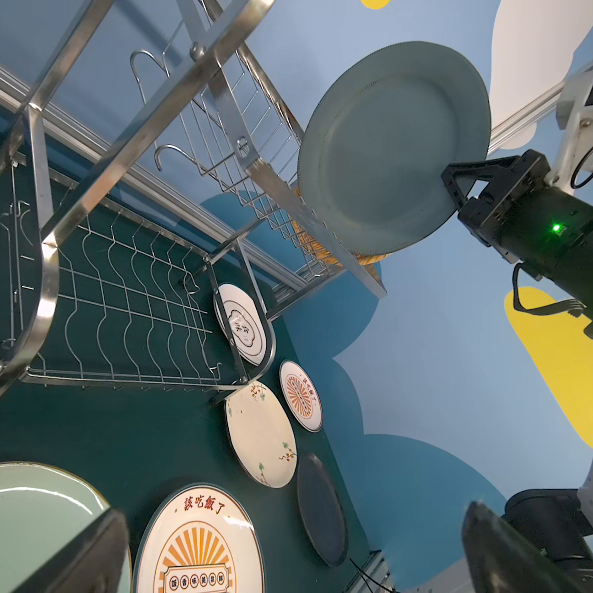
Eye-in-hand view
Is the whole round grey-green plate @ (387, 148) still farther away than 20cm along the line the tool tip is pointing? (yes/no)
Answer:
Yes.
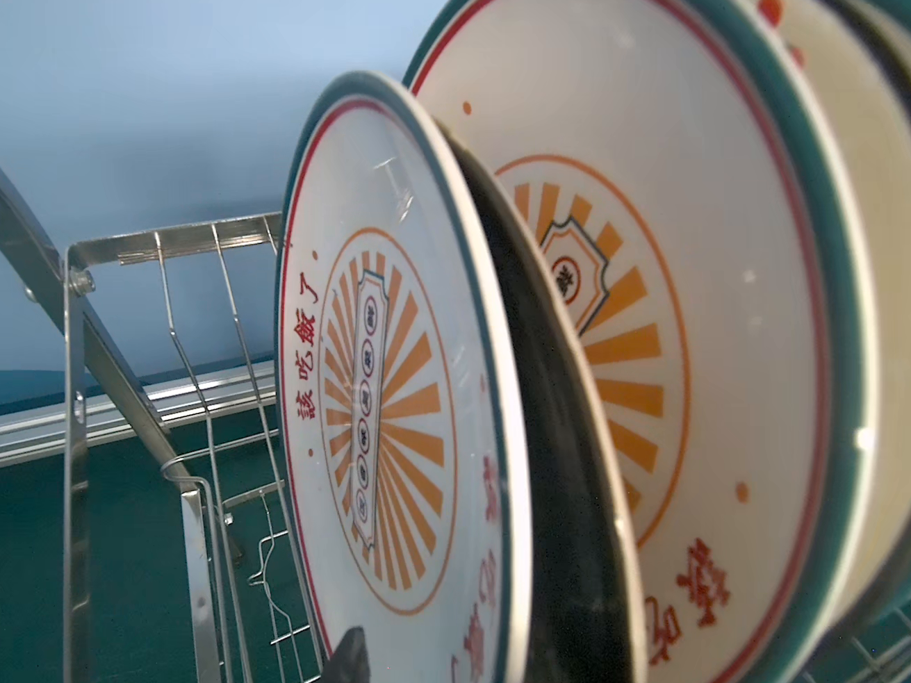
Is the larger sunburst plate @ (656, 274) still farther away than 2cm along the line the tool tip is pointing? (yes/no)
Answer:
Yes.
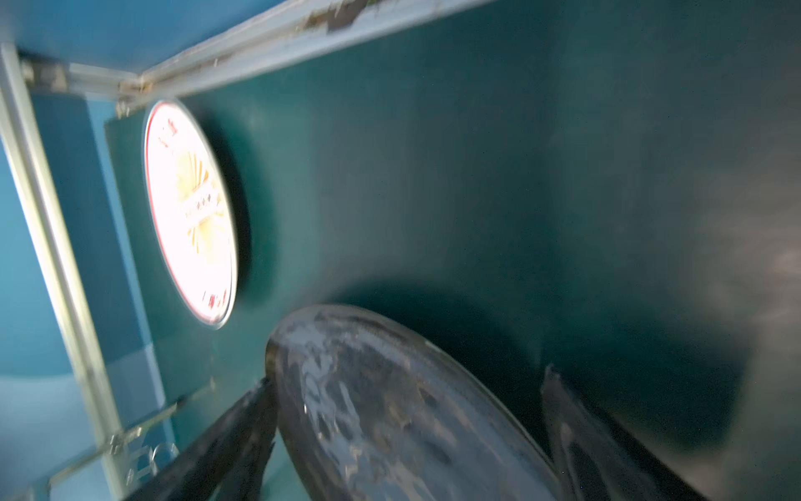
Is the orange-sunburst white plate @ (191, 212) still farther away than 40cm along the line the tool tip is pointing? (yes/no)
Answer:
No.
